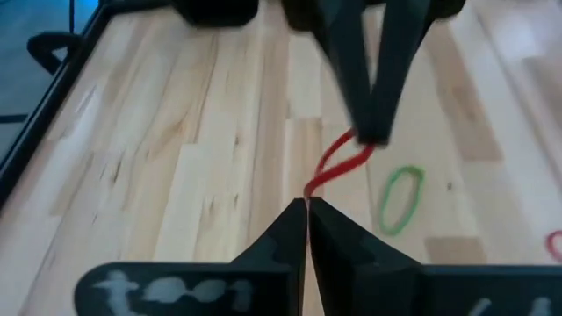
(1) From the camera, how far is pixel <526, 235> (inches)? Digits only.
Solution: 9.5
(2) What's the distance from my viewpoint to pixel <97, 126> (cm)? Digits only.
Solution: 40.4
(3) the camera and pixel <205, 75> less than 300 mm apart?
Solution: no
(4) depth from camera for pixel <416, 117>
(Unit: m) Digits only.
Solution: 0.323
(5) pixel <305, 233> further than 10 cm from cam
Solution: no
